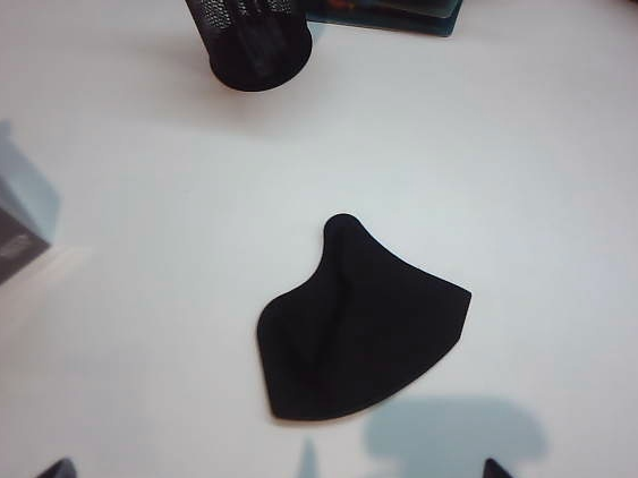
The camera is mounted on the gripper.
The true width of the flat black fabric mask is 91 millimetres.
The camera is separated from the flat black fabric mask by 302 millimetres.
